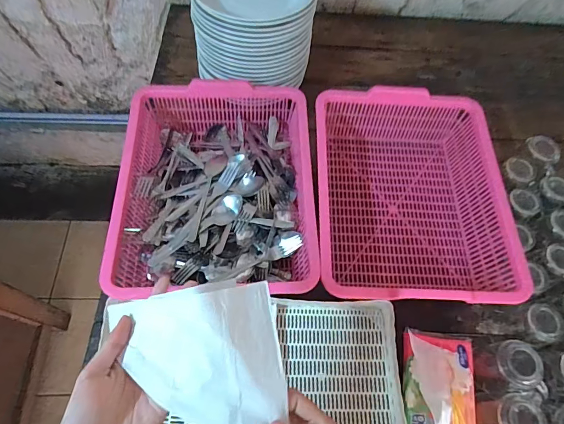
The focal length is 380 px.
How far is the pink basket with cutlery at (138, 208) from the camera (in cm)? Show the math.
Opposite edges: (103, 248), (319, 248)
Real size ≈ 38.0 cm
Size in pixels = 319 - 103 = 216 px
Distance from the camera = focal length · real size / size in pixels = 380 · 38.0 / 216 = 66.9 cm
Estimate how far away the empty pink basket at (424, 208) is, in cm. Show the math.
Opposite edges: (320, 268), (529, 269)
Real size ≈ 37.4 cm
Size in pixels = √((529 - 320)² + (269 - 268)²) = 209 px
Distance from the camera = focal length · real size / size in pixels = 380 · 37.4 / 209 = 68.0 cm
